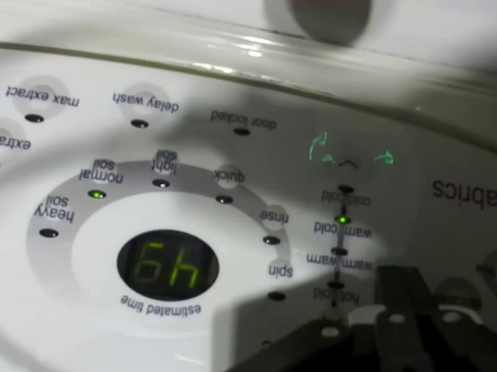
<question>Ignore everything else; how wide is the lit green display at (167, 265)?</question>
<answer>3.4 cm</answer>
<question>How far away from the viewer does the lit green display at (167, 265) sit?</question>
<answer>16.6 cm</answer>
<question>Can you tell how far the console at (172, 367) is from the camera?</question>
<answer>15.8 cm</answer>
<question>Work out how far the temperature column at (339, 251) is from the camera's viewpoint.</question>
<answer>17.6 cm</answer>
<question>How far off is the console at (172, 367) from the lit green display at (167, 265)?</question>
<answer>3.4 cm</answer>
